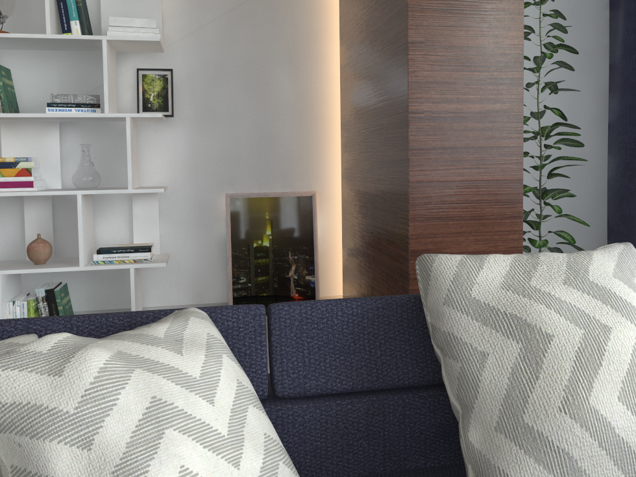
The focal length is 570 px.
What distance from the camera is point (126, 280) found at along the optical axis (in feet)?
10.0

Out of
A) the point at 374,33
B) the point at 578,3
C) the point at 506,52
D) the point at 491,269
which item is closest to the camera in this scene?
the point at 491,269

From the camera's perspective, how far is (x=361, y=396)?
1068mm

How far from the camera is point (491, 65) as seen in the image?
2073 millimetres

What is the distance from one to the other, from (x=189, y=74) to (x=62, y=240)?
1.08m

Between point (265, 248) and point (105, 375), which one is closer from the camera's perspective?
point (105, 375)

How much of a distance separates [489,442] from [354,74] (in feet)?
7.02

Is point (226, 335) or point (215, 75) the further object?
point (215, 75)

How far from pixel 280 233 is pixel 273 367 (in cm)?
213

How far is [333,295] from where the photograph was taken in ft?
10.8

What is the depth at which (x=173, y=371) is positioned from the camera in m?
0.81

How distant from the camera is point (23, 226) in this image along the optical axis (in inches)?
115

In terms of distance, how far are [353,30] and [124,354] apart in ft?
7.48

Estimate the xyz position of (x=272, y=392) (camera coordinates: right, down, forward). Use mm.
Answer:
(-85, 284, 1087)

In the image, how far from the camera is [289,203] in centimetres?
316

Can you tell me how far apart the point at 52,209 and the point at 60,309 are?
1.68ft

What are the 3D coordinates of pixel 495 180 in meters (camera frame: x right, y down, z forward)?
(0.66, -0.22, 2.13)

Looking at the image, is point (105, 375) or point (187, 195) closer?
point (105, 375)

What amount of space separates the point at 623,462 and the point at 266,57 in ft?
8.66

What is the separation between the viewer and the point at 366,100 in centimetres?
254

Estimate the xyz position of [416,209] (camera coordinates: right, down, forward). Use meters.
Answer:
(0.36, -0.10, 2.09)

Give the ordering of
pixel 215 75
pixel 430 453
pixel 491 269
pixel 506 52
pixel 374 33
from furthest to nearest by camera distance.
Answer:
pixel 215 75
pixel 374 33
pixel 506 52
pixel 430 453
pixel 491 269

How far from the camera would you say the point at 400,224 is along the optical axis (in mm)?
2184
